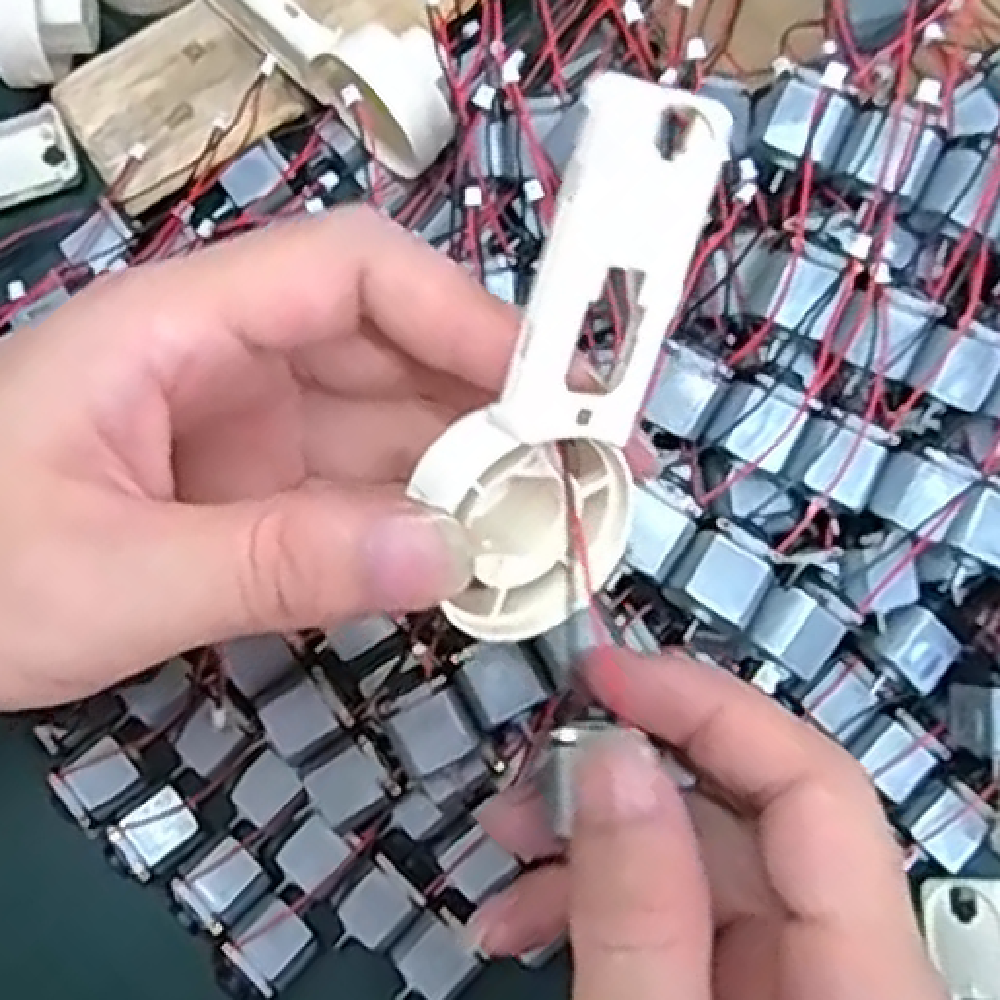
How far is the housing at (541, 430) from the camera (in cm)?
19.7
